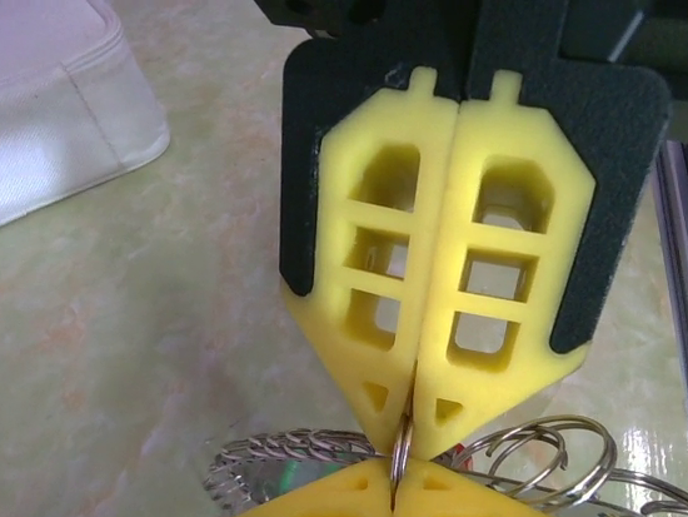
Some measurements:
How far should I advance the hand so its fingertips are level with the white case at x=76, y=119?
Roughly 29.0 cm ahead of the tips.
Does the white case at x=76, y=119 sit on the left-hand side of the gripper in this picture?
Yes
